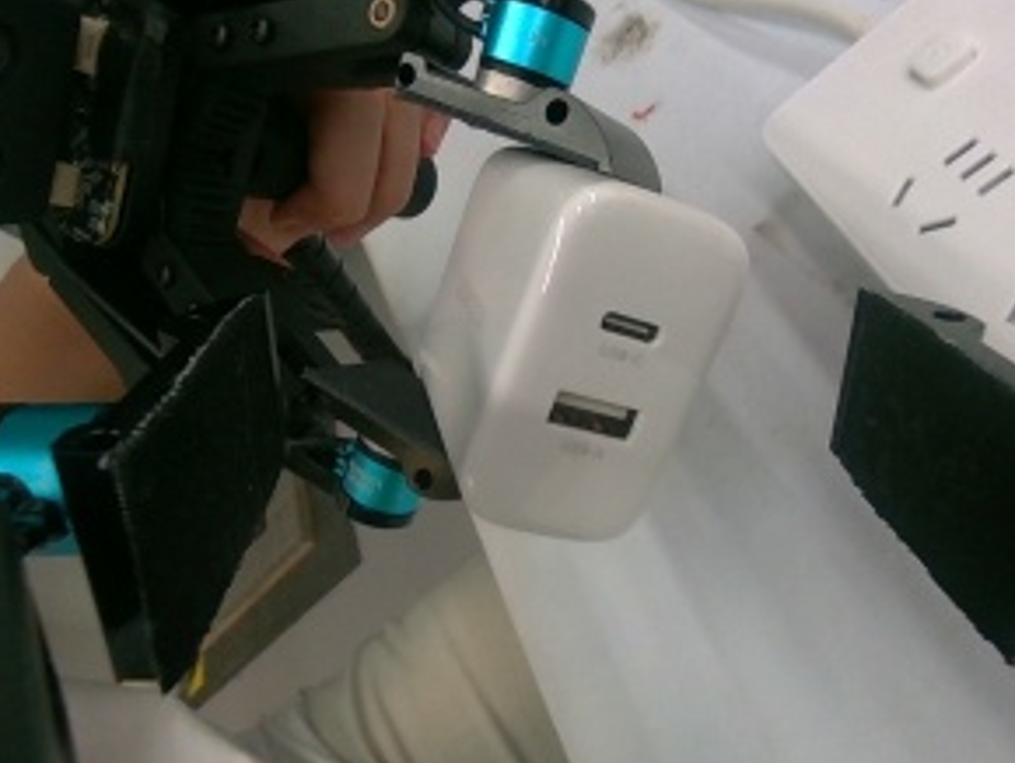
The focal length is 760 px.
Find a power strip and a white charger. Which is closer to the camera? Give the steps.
Power strip: pixel (1009, 141), depth ≈ 16.9 cm
White charger: pixel (596, 274), depth ≈ 9.4 cm
Compare the depths: 9.4 < 16.9
Closer: white charger
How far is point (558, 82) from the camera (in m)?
0.12
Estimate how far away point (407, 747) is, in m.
0.41
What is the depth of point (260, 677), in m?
1.60
